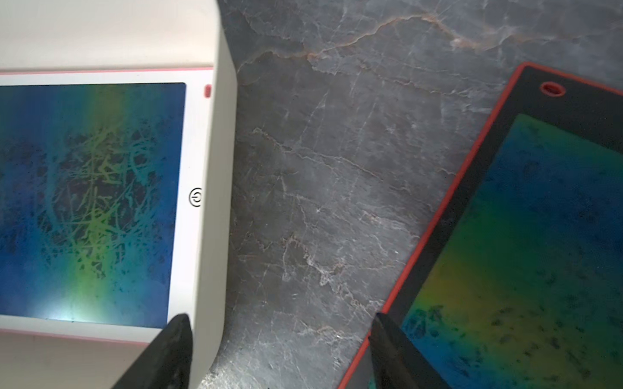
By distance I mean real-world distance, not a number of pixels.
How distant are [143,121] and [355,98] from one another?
0.522ft

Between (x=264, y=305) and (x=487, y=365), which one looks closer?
(x=487, y=365)

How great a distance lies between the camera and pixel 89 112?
8.04 inches

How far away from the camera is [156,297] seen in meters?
0.20

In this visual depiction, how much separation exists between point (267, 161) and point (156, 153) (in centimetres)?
8.4

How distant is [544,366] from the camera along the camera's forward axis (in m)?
0.16

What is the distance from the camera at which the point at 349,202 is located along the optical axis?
0.19 meters

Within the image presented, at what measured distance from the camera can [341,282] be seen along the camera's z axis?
188mm

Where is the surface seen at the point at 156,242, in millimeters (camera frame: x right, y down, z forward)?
(-113, 32, 202)

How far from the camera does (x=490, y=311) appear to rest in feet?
0.56

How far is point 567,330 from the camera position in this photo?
0.532 ft

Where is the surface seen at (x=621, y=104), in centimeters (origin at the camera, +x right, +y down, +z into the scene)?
(16.4, -4.6, 16.9)

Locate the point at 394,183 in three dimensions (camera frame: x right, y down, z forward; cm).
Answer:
(5.1, -0.7, 18.9)

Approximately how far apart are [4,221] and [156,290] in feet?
0.43

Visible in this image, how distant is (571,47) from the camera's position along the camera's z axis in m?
0.18

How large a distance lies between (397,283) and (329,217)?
54 millimetres

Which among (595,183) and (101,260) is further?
(101,260)

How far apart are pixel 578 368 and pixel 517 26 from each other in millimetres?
177

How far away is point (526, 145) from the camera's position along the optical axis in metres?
0.18

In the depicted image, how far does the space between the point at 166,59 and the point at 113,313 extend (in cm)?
17.8
